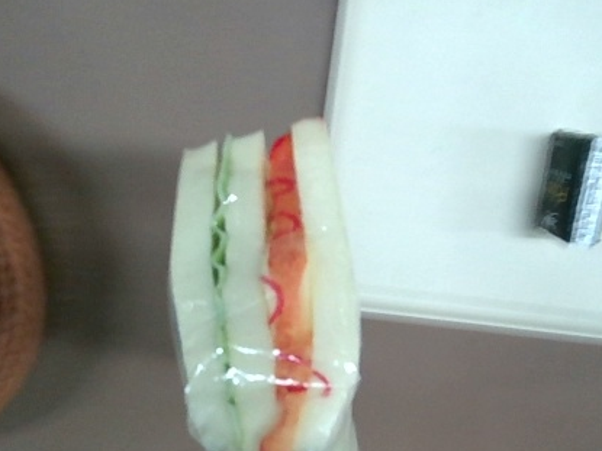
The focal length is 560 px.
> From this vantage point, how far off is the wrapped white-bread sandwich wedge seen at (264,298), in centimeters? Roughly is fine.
14cm.
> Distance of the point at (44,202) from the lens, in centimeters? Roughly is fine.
42cm.
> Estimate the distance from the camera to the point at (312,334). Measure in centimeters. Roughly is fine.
14cm.
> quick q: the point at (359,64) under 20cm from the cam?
No.
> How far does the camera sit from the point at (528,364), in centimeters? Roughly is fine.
44cm.
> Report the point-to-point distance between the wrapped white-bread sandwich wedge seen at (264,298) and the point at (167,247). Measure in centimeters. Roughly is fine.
30cm.
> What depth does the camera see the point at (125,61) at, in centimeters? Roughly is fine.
40cm.
